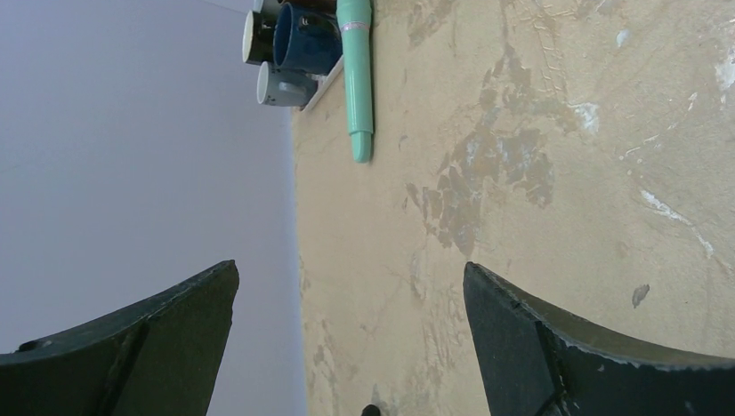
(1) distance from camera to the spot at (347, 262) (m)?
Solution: 0.524 metres
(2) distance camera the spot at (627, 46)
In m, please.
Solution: 0.220 metres
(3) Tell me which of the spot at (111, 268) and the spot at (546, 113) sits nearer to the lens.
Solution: the spot at (546, 113)
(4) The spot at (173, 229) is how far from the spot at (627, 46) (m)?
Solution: 0.662 metres
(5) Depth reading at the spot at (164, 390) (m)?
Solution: 0.093 metres
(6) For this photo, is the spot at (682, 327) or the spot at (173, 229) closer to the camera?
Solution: the spot at (682, 327)
